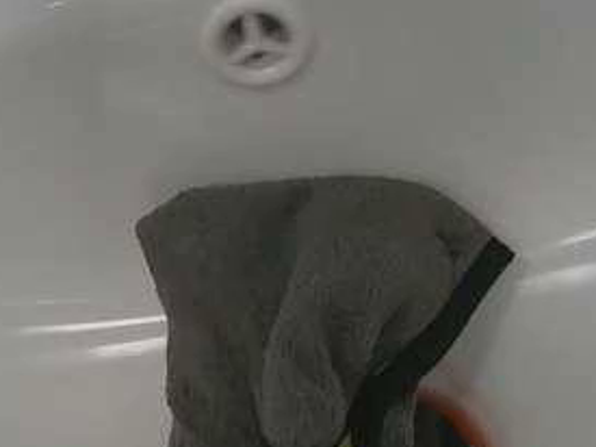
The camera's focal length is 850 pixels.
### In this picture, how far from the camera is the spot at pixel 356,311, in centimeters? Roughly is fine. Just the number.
20

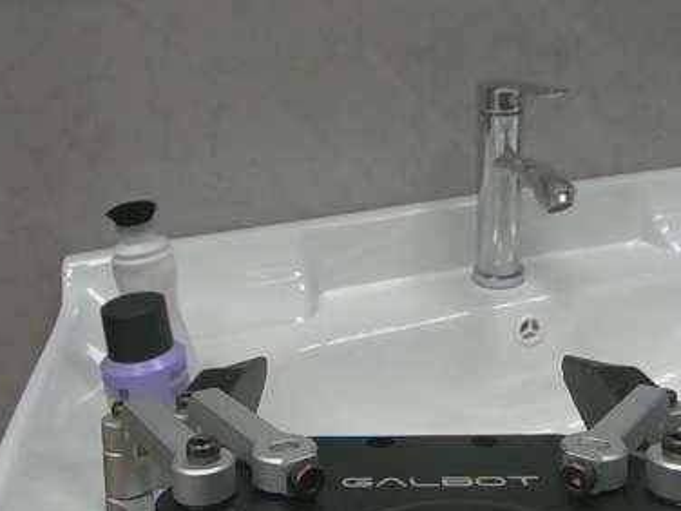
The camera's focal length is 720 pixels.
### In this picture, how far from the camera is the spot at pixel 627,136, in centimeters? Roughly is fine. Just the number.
73

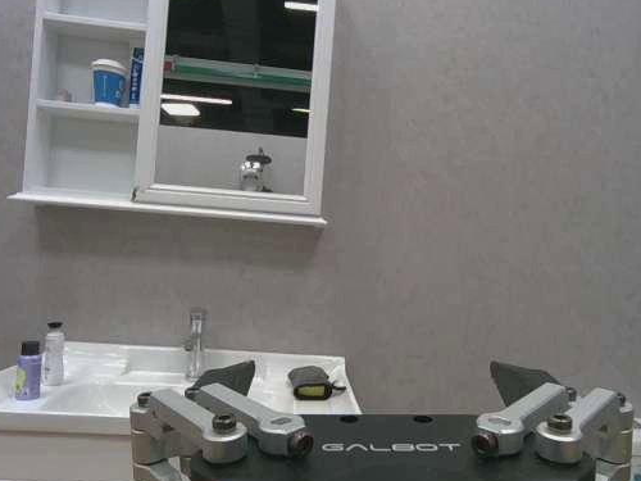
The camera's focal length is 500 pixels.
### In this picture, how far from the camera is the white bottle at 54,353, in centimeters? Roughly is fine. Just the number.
118

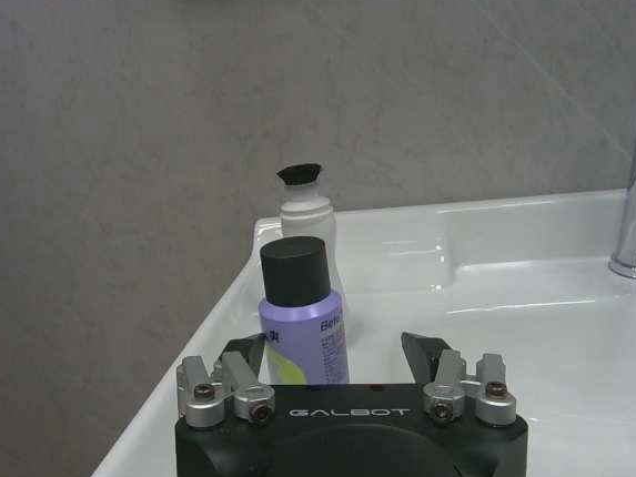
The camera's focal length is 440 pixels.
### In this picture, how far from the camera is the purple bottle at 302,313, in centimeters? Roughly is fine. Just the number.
21

